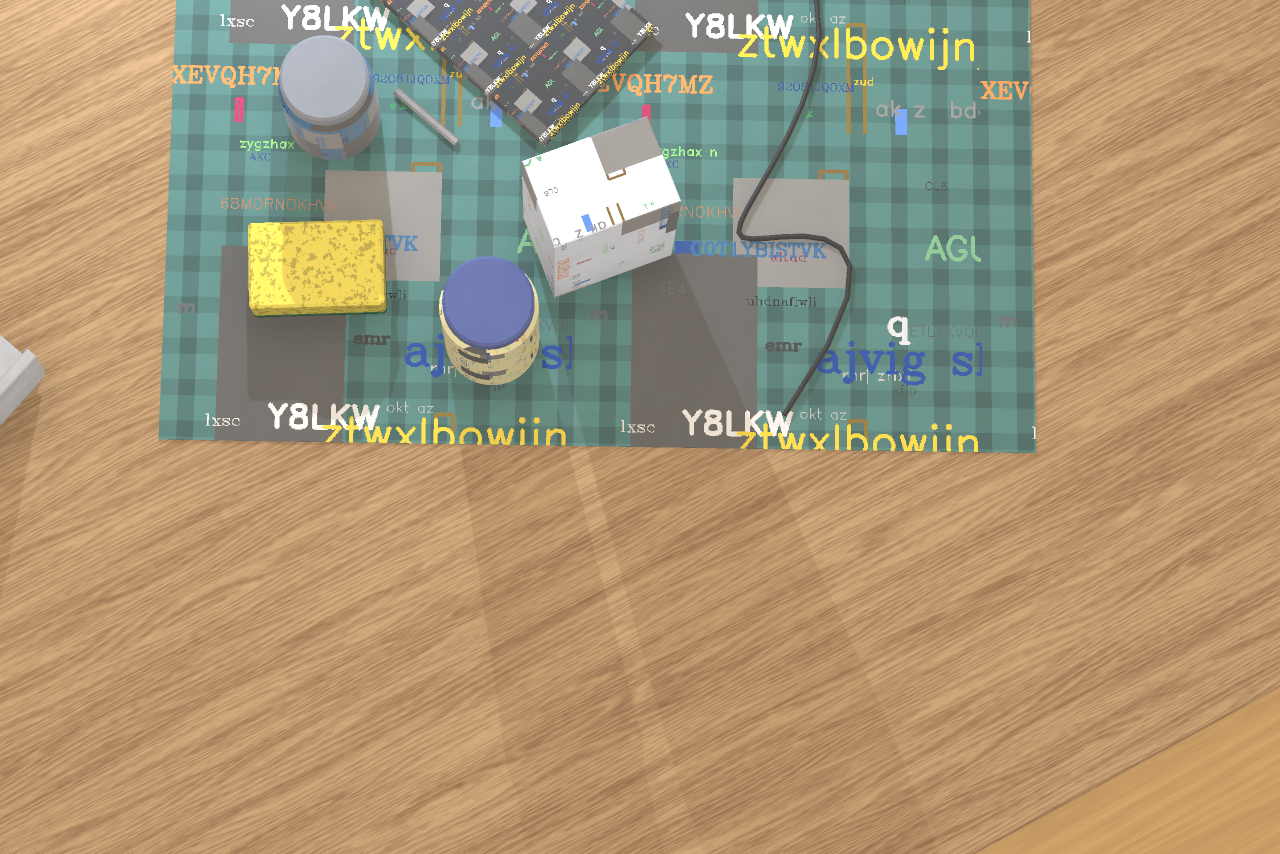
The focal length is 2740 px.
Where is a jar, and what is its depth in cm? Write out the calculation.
Pixel: (329, 97)
Edges: (283, 108), (375, 87)
Span in pixels = √((375 − 283)² + (108 − 87)²) = 94 px
Physical span ≈ 6.7 cm
Depth = focal length × physical span / span in pixels = 2740 × 6.7 / 94 = 195.3 cm
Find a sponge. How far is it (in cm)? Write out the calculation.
Pixel: (317, 268)
Edges: (248, 270), (385, 266)
Span in pixels = √((385 − 248)² + (270 − 266)²) = 137 px
Physical span ≈ 10.0 cm
Depth = focal length × physical span / span in pixels = 2740 × 10.0 / 137 = 200.0 cm
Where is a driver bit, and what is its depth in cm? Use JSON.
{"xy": [426, 116], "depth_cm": 205.2}
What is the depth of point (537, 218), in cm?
192.9
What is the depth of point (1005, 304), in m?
2.048
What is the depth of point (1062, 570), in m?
2.017
